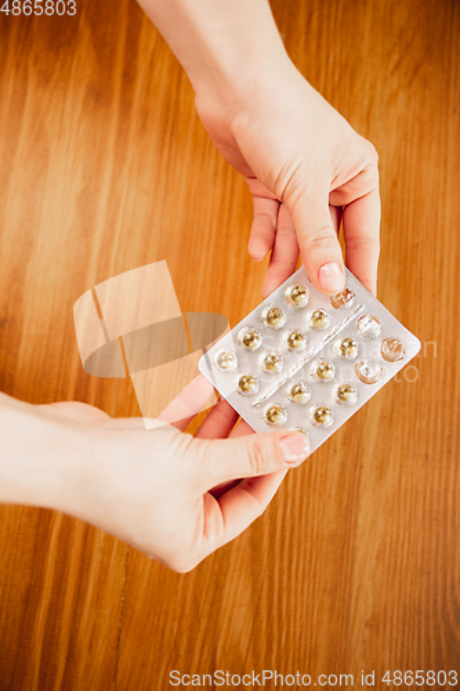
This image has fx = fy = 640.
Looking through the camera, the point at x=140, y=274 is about 392 mm away.
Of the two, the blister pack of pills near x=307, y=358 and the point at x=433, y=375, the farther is the point at x=433, y=375.
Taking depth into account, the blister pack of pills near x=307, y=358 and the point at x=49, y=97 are 243 mm apart.
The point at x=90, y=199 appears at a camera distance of 402 mm.
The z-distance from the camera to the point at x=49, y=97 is 412 mm.
